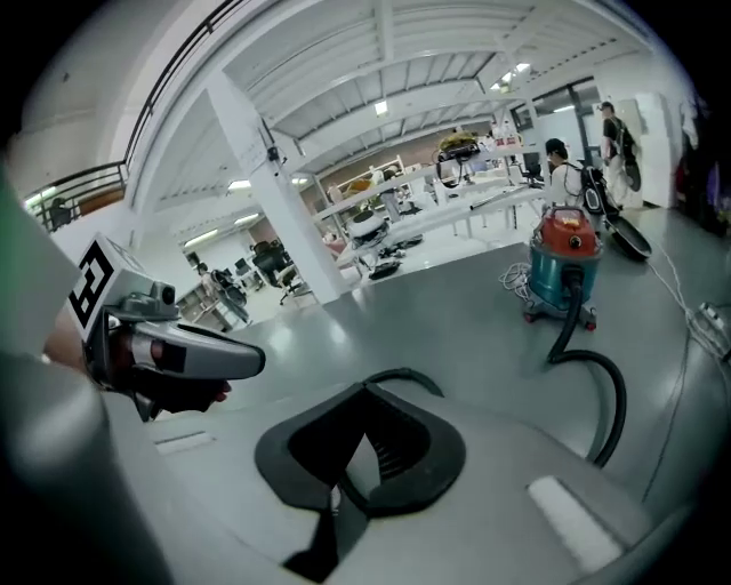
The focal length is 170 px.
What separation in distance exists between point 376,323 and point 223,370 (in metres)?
1.013

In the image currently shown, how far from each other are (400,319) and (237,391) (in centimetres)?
132.8

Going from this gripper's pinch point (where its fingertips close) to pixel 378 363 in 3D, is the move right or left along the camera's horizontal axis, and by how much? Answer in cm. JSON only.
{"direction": "right", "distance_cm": 7.2}

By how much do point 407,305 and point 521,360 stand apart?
2.310 feet

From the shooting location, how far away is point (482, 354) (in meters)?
0.628

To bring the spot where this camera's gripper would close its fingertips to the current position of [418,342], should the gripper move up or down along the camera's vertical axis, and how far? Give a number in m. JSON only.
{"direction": "down", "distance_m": 0.179}

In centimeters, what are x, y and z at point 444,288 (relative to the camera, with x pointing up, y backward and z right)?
(5.0, -108.1, 52.4)

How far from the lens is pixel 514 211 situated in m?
1.466

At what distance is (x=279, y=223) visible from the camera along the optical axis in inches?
47.99

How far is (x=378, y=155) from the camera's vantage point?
16.677 ft

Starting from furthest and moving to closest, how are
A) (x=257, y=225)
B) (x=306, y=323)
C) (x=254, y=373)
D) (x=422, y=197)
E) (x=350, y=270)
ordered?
1. (x=257, y=225)
2. (x=422, y=197)
3. (x=350, y=270)
4. (x=306, y=323)
5. (x=254, y=373)

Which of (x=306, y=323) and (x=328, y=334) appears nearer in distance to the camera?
(x=328, y=334)

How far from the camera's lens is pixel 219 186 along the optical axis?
2811mm

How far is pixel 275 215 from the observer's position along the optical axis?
1.184 m

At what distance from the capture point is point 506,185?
136.1cm

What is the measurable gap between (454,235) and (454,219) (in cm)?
154.6

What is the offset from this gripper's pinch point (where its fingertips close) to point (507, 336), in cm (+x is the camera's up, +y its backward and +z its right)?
(-12.6, -52.3, 63.7)

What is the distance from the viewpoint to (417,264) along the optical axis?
5.703 ft

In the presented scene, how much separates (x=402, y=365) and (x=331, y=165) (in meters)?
1.892

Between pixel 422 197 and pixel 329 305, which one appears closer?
pixel 329 305

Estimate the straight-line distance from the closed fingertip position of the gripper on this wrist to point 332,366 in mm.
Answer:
911

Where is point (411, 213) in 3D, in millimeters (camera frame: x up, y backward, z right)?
(2022, -3892, 1123)

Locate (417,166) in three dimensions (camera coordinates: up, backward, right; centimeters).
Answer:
(446.4, -498.2, 178.0)

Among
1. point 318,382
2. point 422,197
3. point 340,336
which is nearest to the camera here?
point 318,382

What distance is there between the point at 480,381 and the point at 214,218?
6978 millimetres

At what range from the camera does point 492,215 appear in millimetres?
2654

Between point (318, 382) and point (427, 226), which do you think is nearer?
point (318, 382)
